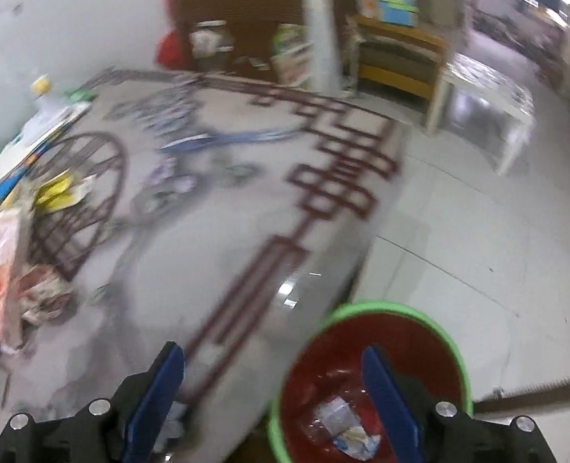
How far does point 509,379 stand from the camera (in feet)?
2.673

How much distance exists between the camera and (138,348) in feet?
0.806

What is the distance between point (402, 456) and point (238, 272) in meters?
0.240

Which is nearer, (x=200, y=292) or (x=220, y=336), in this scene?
(x=220, y=336)

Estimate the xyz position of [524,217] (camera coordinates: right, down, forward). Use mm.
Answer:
(1292, -131, 1253)

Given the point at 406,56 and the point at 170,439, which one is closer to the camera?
the point at 170,439

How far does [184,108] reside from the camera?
489 mm

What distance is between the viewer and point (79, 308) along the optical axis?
0.894 feet

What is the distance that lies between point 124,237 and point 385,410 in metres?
0.336

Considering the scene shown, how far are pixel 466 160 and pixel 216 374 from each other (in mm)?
1760

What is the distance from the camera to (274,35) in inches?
19.22

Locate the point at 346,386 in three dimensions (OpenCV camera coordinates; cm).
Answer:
(10.3, 24.8, 43.8)

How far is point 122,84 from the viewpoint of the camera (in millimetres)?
621

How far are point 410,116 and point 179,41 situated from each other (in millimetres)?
1563

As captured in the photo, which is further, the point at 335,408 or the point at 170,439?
the point at 335,408

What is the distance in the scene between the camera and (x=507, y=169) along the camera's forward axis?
1457mm

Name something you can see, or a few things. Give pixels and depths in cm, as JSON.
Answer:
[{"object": "white low table", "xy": [488, 82], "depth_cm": 125.7}]

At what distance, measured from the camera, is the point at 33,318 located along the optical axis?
23.6cm
